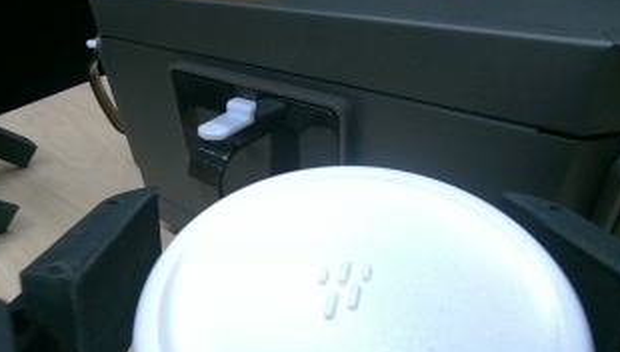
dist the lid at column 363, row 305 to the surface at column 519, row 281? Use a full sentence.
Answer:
Measured point to point, the lid at column 363, row 305 and the surface at column 519, row 281 are 25 millimeters apart.
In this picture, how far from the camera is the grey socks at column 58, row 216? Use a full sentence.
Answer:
No grey socks in view, so I can't say.
